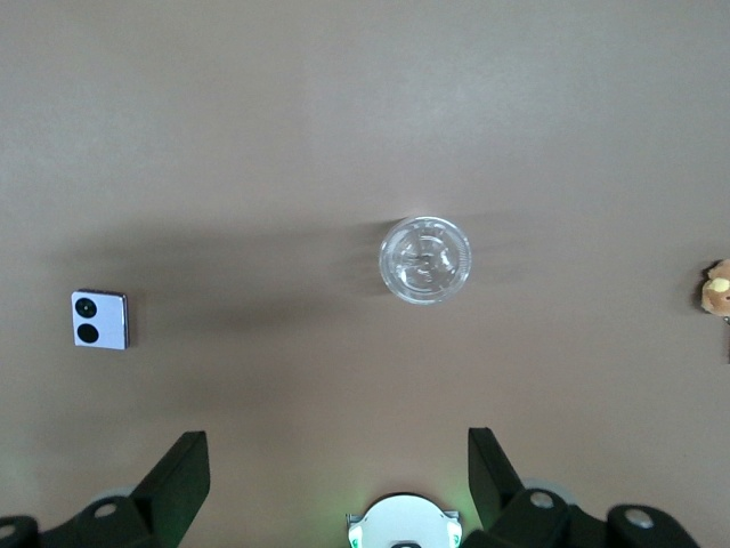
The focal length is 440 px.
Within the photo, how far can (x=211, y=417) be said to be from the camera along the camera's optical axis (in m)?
0.687

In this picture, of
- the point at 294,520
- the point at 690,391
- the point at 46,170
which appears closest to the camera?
the point at 46,170

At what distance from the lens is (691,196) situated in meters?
0.583

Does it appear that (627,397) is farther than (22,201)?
Yes

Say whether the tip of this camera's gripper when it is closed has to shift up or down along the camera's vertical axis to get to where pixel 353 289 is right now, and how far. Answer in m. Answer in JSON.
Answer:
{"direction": "up", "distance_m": 0.041}

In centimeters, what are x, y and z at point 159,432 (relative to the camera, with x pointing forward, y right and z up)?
(69.6, -33.1, -24.8)

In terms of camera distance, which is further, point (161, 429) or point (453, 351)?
point (161, 429)

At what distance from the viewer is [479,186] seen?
0.587m

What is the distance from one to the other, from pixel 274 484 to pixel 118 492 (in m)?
0.265

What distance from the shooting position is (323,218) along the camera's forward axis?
0.602 m

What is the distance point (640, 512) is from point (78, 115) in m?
0.702

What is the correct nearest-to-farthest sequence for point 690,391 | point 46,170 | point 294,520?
1. point 46,170
2. point 690,391
3. point 294,520

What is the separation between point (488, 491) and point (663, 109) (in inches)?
24.11

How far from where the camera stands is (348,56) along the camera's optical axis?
54.9 centimetres

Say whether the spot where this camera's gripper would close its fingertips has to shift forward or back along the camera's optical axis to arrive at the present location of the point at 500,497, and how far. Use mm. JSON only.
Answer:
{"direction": "back", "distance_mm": 48}

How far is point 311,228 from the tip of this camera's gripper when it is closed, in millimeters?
464

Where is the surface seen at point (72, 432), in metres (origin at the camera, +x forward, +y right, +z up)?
(0.700, -0.473, -0.250)

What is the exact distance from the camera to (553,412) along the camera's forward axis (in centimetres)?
67.1

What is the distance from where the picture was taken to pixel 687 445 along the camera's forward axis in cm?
68.1

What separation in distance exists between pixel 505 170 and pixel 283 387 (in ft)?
1.465

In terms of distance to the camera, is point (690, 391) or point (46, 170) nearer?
point (46, 170)

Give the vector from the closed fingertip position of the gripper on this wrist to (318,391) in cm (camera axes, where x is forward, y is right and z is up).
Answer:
(50.6, -6.4, -11.5)

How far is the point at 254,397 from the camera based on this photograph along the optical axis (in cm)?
67.6

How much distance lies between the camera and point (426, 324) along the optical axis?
2.097 feet

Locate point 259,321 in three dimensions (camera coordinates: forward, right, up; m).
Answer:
(0.643, -0.158, -0.066)

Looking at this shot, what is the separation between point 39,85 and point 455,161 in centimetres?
54.9

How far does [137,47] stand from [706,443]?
0.992m
